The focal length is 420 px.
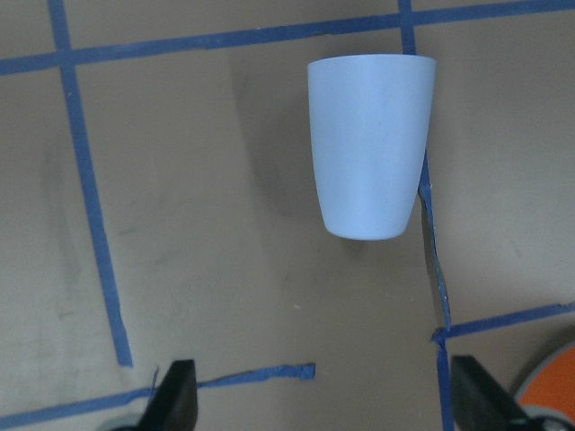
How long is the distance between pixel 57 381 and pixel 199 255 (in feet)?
0.443

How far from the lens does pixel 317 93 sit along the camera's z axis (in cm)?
25.9

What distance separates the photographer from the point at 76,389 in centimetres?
29.9

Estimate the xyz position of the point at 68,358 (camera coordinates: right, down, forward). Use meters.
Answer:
(-0.157, 0.101, 0.296)

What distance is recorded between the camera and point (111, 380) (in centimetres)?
30.2

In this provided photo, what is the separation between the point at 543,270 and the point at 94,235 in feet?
1.134

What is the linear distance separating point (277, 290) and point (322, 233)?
0.055m

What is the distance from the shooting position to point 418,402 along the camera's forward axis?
0.335m

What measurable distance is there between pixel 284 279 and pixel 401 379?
0.125m

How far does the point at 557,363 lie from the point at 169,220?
12.36 inches

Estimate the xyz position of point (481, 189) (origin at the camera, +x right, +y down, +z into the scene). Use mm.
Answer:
(149, -22, 323)

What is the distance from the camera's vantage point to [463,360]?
138 mm

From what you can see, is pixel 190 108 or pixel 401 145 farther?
pixel 190 108

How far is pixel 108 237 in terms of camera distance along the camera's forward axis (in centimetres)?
29.1

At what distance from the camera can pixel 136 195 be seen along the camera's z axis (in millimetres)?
291

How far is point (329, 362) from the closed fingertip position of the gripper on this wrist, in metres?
0.171

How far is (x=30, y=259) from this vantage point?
0.286 m

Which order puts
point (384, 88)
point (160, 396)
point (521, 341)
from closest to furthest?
point (160, 396), point (384, 88), point (521, 341)

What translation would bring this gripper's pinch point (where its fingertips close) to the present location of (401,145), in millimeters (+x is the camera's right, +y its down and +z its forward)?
(55, -101, 91)

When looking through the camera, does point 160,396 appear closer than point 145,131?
Yes

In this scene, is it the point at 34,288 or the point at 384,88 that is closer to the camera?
the point at 384,88

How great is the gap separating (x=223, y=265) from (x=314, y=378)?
0.371 feet

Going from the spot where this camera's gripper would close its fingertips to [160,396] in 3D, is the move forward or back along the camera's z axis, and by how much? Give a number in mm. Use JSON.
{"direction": "back", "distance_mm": 40}

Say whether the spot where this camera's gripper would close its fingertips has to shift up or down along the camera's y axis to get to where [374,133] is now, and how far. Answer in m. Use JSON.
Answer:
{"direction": "up", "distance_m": 0.107}

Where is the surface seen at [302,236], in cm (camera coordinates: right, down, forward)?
(1.0, 1.5, 30.9)

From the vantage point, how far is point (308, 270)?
0.313 m

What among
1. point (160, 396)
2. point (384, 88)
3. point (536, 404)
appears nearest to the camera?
point (160, 396)
